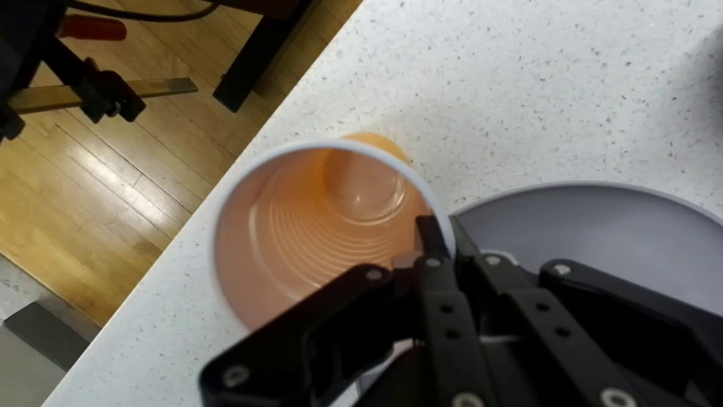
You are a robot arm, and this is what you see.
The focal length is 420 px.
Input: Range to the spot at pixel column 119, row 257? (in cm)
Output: Depth: 135.4 centimetres.
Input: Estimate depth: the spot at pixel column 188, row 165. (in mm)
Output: It's roughly 1215 millimetres from the lens.
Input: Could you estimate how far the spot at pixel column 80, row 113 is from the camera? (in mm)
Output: Close to 1204 millimetres.
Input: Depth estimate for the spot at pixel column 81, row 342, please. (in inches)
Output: That's 57.6 inches.
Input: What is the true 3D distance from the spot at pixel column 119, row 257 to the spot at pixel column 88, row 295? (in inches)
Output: It's about 8.0 inches.
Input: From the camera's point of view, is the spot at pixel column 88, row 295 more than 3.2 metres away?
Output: Nope.
